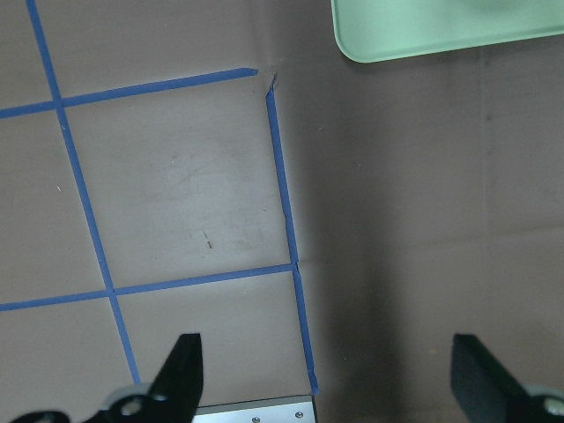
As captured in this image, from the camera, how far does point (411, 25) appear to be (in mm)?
439

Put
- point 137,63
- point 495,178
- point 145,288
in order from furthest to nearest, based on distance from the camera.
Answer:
point 145,288 → point 495,178 → point 137,63

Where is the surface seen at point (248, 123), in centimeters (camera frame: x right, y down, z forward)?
(-4.3, -9.9, 46.6)

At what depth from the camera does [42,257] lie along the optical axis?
1.654ft

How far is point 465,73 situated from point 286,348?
1.305ft

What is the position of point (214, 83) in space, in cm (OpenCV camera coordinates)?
(-8.0, -14.2, 45.5)

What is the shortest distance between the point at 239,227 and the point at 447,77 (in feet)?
0.96

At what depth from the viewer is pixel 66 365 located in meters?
0.54

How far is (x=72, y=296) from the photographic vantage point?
0.52m

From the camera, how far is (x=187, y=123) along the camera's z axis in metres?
0.47

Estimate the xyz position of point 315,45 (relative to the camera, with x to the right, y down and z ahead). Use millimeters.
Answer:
(33, -181, 446)

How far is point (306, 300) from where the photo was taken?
52.0 cm

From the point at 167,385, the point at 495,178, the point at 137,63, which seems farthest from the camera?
the point at 495,178

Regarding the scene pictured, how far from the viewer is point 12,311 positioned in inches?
20.50

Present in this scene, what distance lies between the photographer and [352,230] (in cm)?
49.7

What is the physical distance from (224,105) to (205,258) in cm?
18.6

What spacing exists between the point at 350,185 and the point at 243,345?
250mm

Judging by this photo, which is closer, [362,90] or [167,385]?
[167,385]

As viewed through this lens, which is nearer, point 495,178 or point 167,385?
point 167,385

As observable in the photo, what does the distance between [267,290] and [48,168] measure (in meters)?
0.30

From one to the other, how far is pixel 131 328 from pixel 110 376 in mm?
81

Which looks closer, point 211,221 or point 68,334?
point 211,221

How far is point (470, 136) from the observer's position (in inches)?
18.52
